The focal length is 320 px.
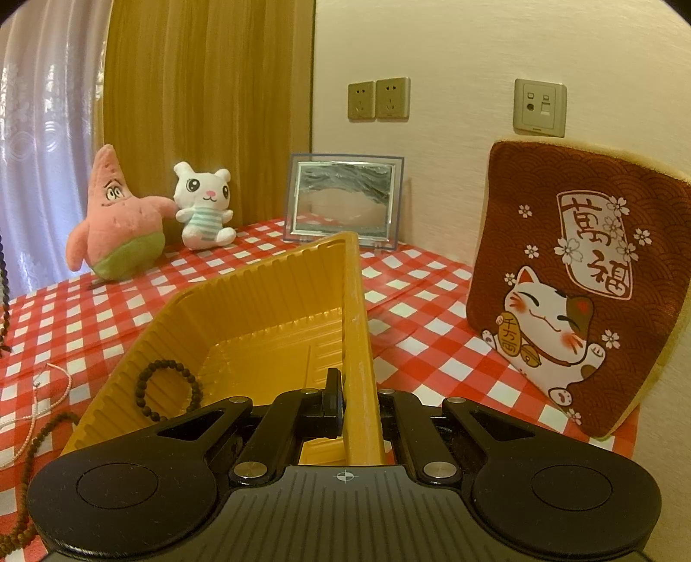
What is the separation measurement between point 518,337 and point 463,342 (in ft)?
0.224

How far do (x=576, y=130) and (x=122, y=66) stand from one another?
2.613ft

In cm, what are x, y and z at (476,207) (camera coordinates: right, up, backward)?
(22.2, 15.4, -50.3)

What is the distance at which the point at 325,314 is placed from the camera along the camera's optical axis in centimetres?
26.8

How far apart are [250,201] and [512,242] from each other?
23.92 inches

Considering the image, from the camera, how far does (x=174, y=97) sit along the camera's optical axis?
1.630 ft

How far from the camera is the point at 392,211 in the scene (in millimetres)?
565

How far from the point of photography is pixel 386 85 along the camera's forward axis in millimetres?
542

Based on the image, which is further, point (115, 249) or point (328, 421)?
point (115, 249)

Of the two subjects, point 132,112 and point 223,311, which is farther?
point 132,112

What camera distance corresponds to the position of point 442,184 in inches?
21.25

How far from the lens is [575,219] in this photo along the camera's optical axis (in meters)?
0.217

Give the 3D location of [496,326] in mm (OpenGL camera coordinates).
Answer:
(164, -30, -323)

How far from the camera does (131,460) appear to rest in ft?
0.171

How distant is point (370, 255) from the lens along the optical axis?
57.4 centimetres

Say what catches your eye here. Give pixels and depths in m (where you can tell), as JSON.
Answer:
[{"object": "yellow ribbed tray", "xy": [277, 303], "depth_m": 0.272}, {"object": "black bead bracelet", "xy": [169, 391]}, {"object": "red-and-white checked tablecloth", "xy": [432, 346], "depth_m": 0.340}, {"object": "maroon lucky-cat cushion", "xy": [570, 290], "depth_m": 0.231}, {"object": "white bunny plush", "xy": [205, 208], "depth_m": 0.560}, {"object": "pink star plush", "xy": [117, 229], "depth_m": 0.429}]

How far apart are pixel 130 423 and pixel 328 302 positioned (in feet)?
0.592
